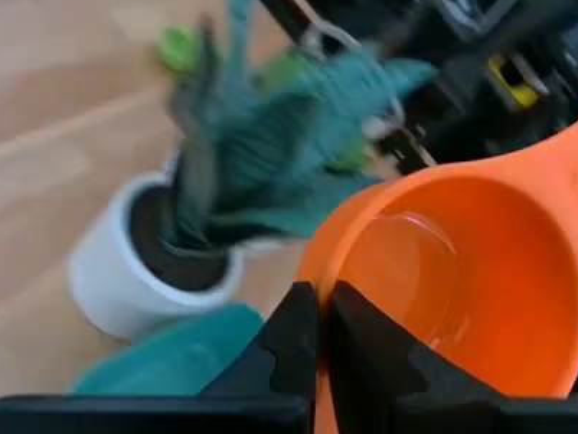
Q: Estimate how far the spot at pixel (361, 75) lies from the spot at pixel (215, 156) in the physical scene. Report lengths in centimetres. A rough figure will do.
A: Around 9 centimetres.
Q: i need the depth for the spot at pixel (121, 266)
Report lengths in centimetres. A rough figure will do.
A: Approximately 27 centimetres.
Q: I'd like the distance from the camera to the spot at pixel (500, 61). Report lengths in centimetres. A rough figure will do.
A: The spot at pixel (500, 61) sits about 72 centimetres away.
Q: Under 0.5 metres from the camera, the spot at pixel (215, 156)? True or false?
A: True.
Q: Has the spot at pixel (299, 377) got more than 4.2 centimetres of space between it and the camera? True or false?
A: True.
